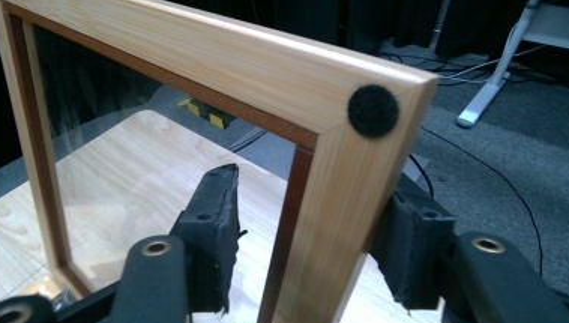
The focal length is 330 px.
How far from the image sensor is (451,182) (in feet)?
4.010

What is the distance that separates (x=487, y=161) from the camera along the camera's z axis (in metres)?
1.287

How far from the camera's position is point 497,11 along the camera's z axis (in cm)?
164.3

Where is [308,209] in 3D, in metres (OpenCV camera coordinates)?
(0.006, 0.012, 0.081)

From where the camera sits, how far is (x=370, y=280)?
1.065ft

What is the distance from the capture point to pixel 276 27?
1.446 meters

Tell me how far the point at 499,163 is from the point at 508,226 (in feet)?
0.969

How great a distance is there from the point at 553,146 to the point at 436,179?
0.522 meters

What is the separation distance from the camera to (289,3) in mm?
1363

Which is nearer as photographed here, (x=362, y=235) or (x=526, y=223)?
(x=362, y=235)

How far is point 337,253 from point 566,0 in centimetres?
183.4

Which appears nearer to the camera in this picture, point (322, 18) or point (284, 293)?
point (284, 293)

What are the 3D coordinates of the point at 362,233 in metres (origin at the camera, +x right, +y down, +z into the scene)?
(0.018, 0.017, 0.076)

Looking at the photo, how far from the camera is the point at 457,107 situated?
152.7cm

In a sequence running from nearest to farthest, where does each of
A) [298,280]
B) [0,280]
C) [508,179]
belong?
[298,280], [0,280], [508,179]

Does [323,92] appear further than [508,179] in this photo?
No

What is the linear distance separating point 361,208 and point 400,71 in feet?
0.099

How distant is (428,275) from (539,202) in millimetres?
1367

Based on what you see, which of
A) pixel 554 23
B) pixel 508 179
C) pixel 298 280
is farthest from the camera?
pixel 554 23

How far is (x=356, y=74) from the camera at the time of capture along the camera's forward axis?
65mm

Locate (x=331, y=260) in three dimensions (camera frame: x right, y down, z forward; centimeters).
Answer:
(1.2, 2.5, 8.2)

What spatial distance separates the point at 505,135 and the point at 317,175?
159.0 cm

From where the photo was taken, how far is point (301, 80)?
71mm
